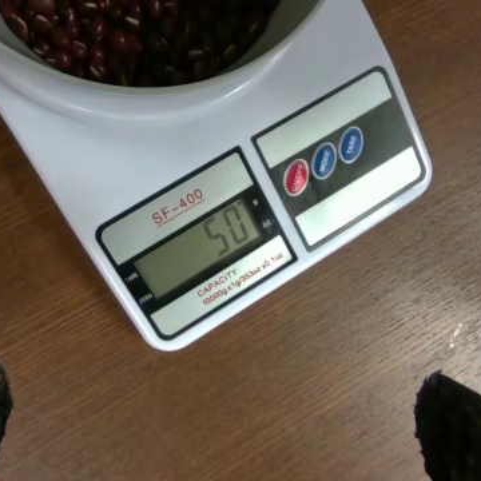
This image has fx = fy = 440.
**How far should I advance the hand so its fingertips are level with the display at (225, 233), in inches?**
3.7 in forward.

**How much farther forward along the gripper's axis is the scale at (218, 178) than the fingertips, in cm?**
The scale at (218, 178) is 9.9 cm ahead.

